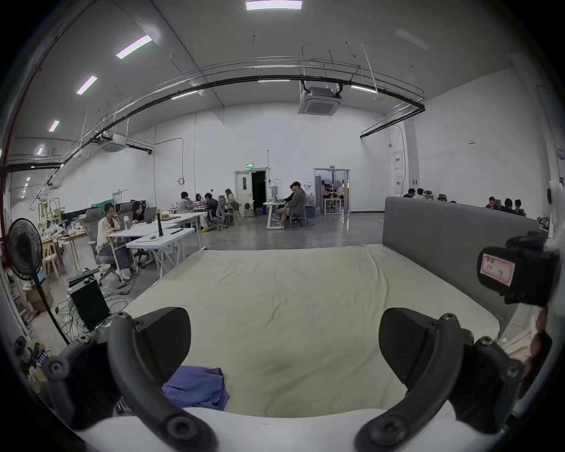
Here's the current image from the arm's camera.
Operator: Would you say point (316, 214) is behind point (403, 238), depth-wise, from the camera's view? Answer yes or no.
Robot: yes
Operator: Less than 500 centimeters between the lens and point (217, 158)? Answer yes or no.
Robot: no
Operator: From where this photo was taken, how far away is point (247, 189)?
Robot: 716 centimeters
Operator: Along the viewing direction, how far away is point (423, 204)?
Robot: 96 centimeters
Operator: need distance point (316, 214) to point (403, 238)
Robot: 538 centimeters
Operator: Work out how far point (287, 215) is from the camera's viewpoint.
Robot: 474 centimeters
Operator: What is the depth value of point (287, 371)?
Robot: 41 centimeters
